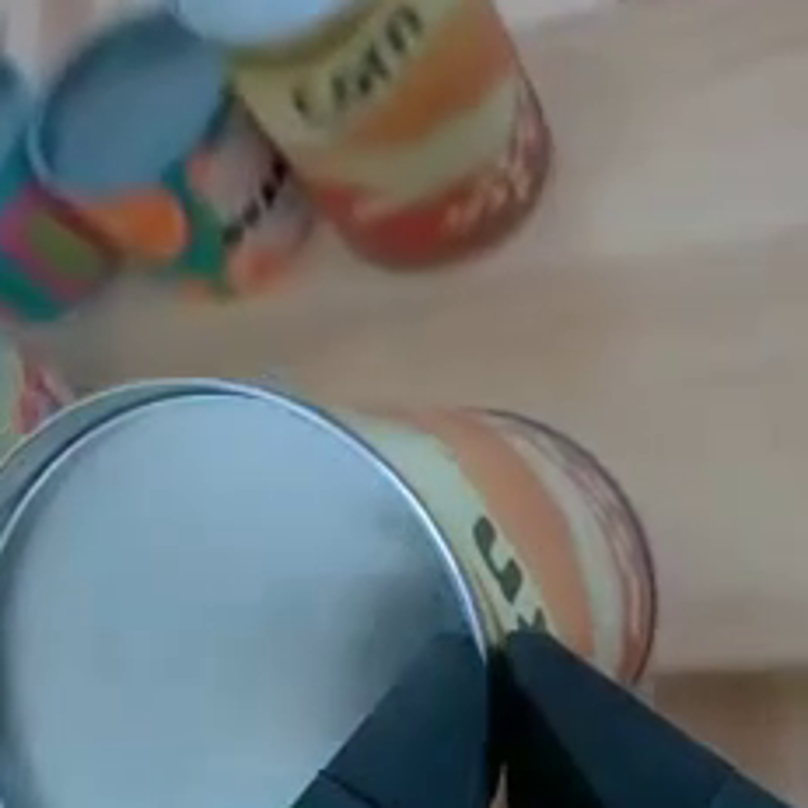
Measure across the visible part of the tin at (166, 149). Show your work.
Real size ≈ 8.3 cm
Endpoints: (69, 65), (291, 257)
Size in pixels = √((291 - 69)² + (257 - 65)²) = 294 px
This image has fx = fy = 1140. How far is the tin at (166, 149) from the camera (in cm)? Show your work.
Depth = focal length × real size / size in pixels = 1140 × 8.3 / 294 = 32.2 cm
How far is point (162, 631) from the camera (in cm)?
11.5
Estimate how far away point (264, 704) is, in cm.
11.2
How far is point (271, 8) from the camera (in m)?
0.239
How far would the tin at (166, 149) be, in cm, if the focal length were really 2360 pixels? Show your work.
Depth = focal length × real size / size in pixels = 2360 × 8.3 / 294 = 66.6 cm
